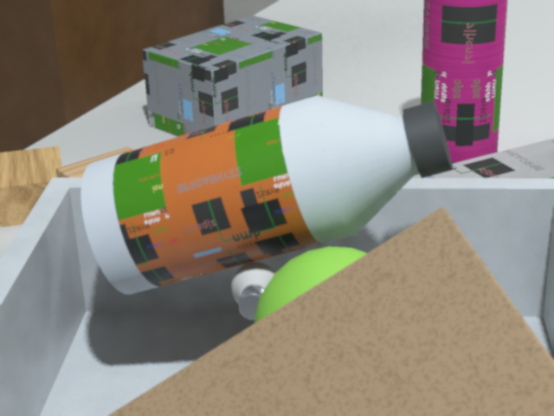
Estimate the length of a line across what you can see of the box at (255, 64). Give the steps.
Physical size ≈ 13.7 cm
Edge pixels: (146, 95), (321, 46)
Size in the image = √((321 - 146)² + (95 - 46)²) = 182 px
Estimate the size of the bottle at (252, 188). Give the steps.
Physical size ≈ 15.4 cm
Edge pixels: (87, 236), (444, 134)
Size in the image = √((444 - 87)² + (236 - 134)²) = 371 px
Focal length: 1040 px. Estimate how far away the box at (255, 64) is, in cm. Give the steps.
Distance from the camera = focal length × physical size / size in the image = 1040 × 13.7 / 182 = 78.3 cm
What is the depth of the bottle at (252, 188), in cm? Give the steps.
Distance from the camera = focal length × physical size / size in the image = 1040 × 15.4 / 371 = 43.2 cm
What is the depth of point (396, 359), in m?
0.253
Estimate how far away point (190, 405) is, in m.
0.275
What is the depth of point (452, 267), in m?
0.263
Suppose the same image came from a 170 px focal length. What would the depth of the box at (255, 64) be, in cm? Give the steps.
Distance from the camera = focal length × physical size / size in the image = 170 × 13.7 / 182 = 12.8 cm
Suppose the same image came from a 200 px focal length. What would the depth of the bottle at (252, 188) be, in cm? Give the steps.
Distance from the camera = focal length × physical size / size in the image = 200 × 15.4 / 371 = 8.3 cm
